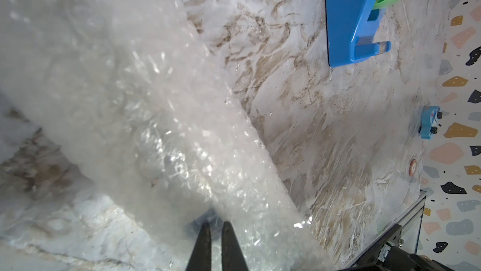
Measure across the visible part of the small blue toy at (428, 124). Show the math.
Physical size ≈ 7.5 cm
Edge pixels: (424, 138), (435, 106)
Size in pixels = √((435 - 424)² + (138 - 106)²) = 34 px
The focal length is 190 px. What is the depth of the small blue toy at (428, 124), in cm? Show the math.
Depth = focal length × physical size / size in pixels = 190 × 7.5 / 34 = 41.9 cm
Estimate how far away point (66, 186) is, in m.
0.111
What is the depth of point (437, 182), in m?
0.538
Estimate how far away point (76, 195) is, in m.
0.114
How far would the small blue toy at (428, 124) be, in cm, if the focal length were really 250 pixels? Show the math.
Depth = focal length × physical size / size in pixels = 250 × 7.5 / 34 = 55.1 cm
